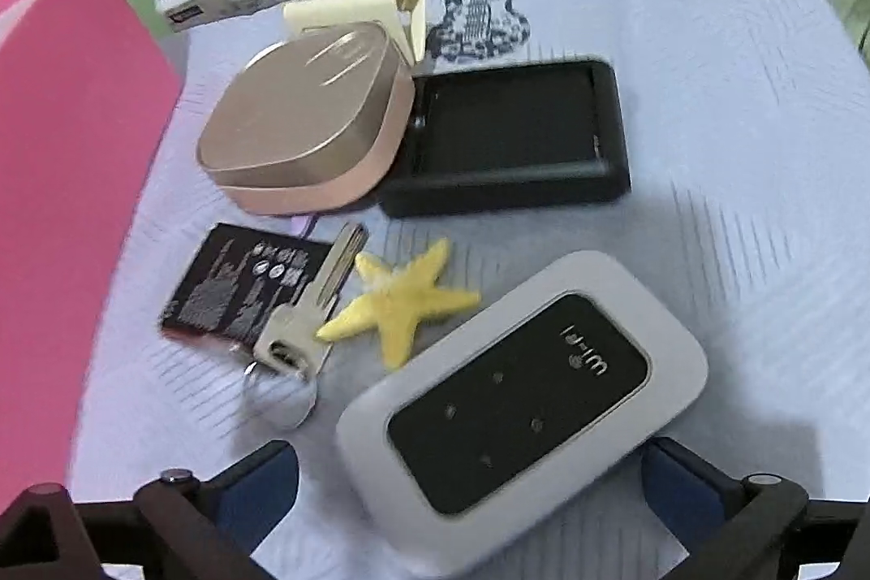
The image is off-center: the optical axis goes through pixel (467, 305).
Tell me the x, y and z of the yellow starfish as seen from the camera, in cm, with x right, y up, z forward.
(-2.0, 0.3, 17.6)
What is the position of the white pocket router in cm, measured from the camera along the axes x right, y up, z forward?
(0.9, -2.6, 14.5)
